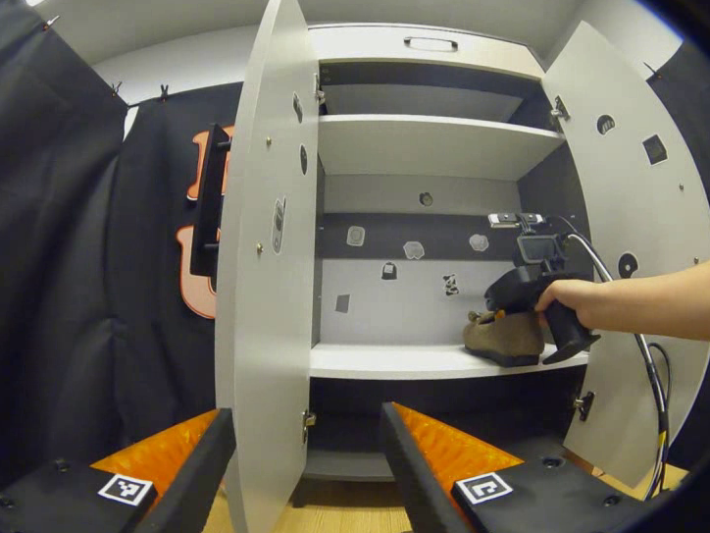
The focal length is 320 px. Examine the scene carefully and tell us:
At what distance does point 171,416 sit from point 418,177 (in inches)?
49.06

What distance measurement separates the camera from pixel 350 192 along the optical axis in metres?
0.789

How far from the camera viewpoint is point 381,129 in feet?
1.806

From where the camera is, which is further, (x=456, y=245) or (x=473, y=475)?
(x=456, y=245)

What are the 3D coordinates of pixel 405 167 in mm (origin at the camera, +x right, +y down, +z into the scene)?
(131, -276, 738)

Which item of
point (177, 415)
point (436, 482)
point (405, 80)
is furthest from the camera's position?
point (177, 415)

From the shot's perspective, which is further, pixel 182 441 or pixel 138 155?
pixel 138 155

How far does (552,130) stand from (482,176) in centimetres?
26.7

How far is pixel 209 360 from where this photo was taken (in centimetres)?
98.2

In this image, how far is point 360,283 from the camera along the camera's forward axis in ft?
2.581

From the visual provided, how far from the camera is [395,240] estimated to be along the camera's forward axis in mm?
790

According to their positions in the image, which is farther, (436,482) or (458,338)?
(458,338)

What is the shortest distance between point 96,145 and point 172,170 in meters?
0.333

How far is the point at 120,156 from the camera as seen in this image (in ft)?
2.869

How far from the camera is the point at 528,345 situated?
394 mm

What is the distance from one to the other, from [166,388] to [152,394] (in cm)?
6.2

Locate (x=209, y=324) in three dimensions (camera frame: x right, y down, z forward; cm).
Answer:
(-49.6, 23.1, 98.1)

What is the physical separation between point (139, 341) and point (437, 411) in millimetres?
979

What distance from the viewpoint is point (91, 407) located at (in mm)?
639

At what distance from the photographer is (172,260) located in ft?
3.231

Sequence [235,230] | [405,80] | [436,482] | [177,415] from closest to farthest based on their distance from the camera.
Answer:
[436,482] < [235,230] < [405,80] < [177,415]

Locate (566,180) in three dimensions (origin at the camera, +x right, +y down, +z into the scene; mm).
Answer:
(454, -199, 529)

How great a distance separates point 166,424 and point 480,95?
5.117 ft
